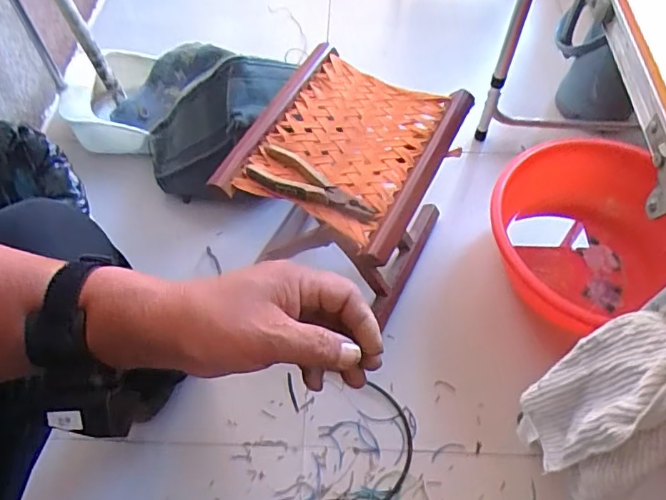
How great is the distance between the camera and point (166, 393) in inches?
30.72

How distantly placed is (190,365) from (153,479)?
526 millimetres

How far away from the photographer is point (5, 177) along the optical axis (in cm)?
77.8

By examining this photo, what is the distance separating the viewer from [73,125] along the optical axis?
1047 mm

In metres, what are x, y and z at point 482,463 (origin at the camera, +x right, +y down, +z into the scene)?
(0.219, 0.313, 0.779)

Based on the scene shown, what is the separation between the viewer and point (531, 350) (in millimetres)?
860

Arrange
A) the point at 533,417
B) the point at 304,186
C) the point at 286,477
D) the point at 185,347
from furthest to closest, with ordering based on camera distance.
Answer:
the point at 286,477 > the point at 304,186 > the point at 533,417 > the point at 185,347

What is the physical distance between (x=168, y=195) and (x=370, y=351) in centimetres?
80.0

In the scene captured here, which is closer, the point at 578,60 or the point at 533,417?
the point at 533,417

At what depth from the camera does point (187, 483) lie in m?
0.763

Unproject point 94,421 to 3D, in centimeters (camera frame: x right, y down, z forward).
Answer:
(-14.7, 10.6, 32.9)

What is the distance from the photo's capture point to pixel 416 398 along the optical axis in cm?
83.4

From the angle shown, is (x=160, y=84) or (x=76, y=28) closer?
(x=76, y=28)

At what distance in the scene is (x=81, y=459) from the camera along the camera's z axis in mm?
789

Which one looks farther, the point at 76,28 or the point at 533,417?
the point at 76,28

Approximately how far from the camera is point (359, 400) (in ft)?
2.717

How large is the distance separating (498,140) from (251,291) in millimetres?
903

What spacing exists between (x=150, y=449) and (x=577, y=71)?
1037 millimetres

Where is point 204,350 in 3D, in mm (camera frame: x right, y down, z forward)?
(-76, 60, 317)

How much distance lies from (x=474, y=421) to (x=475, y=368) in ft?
0.274

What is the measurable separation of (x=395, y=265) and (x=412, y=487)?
351 mm

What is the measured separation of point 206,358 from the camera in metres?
0.323

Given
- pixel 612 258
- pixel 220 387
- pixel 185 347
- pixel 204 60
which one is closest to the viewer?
pixel 185 347
